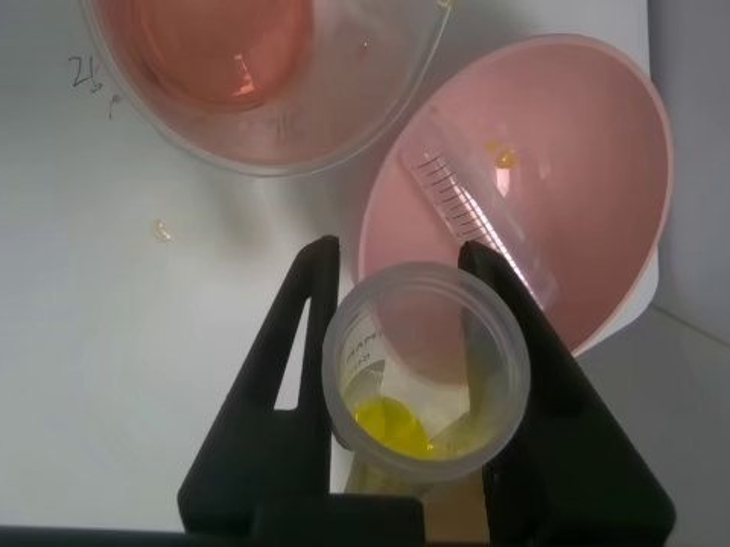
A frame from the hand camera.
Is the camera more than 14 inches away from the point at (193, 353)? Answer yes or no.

No

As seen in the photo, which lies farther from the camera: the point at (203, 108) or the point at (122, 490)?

The point at (122, 490)

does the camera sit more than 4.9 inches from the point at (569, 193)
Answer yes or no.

Yes

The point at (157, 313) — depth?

9.1 inches

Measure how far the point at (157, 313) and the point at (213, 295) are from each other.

1.1 inches

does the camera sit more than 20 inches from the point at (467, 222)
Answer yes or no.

No

